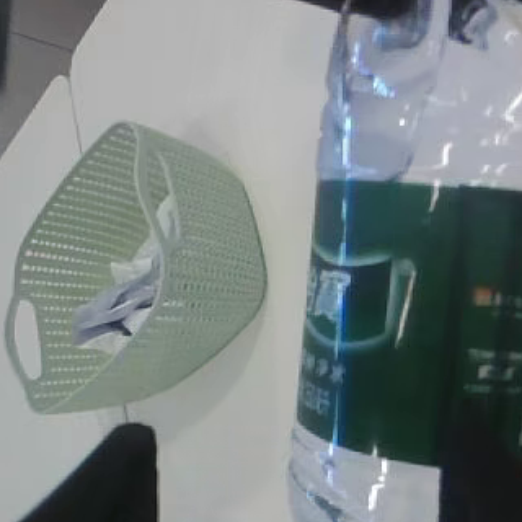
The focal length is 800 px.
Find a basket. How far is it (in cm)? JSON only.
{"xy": [101, 212], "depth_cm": 62.0}
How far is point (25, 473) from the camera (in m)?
0.799
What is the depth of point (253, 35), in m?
0.584
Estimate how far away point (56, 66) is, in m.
1.636
